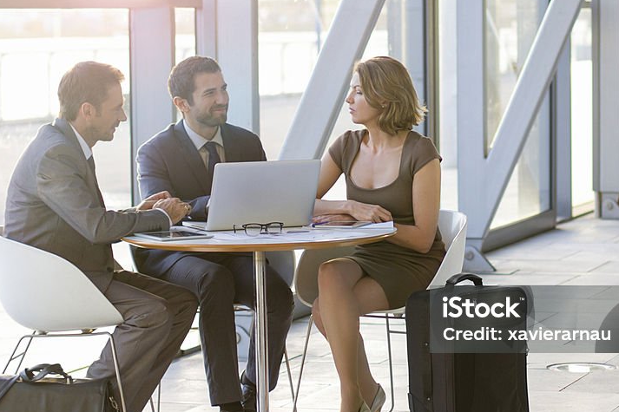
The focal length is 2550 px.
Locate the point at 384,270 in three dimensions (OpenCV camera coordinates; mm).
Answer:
(242, 208, 8269)

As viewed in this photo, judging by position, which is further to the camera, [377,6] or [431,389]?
[377,6]

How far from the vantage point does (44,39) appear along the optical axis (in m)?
9.91

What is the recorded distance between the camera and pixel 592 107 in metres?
20.3

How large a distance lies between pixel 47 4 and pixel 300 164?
210cm

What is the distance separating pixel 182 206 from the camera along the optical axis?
8257 mm

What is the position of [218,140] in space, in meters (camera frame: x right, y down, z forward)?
(-0.32, -0.23, 8.96)

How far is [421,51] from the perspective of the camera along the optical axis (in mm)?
16486

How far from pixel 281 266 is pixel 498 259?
698cm

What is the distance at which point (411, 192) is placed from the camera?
8.41m

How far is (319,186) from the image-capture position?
884 centimetres

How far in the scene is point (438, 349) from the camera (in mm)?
7444

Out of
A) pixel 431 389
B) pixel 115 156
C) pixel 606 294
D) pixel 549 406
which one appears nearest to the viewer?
pixel 431 389

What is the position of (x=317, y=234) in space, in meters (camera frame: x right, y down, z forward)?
(0.02, 0.09, 7.75)

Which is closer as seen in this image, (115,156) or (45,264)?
(45,264)

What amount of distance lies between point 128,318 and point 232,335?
1.30 ft

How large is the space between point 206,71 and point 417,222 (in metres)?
0.93

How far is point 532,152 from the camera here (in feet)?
62.1

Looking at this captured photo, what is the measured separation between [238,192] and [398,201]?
2.36ft

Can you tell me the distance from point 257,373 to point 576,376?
2.37 meters

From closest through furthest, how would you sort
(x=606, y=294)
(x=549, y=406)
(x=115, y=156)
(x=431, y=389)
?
(x=431, y=389)
(x=549, y=406)
(x=115, y=156)
(x=606, y=294)

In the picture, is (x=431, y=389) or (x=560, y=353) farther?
(x=560, y=353)

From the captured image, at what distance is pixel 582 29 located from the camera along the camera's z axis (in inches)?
800
